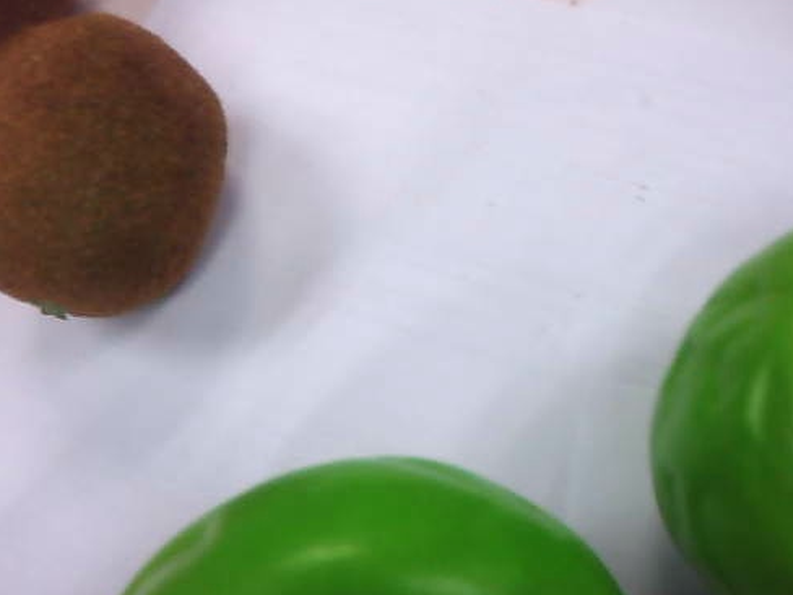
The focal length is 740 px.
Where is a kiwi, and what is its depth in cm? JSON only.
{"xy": [85, 168], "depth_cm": 15.8}
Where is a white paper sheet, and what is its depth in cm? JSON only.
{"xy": [493, 192], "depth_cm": 19.4}
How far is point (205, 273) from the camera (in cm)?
20.0
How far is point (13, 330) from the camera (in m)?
0.203
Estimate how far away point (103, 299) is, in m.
0.172
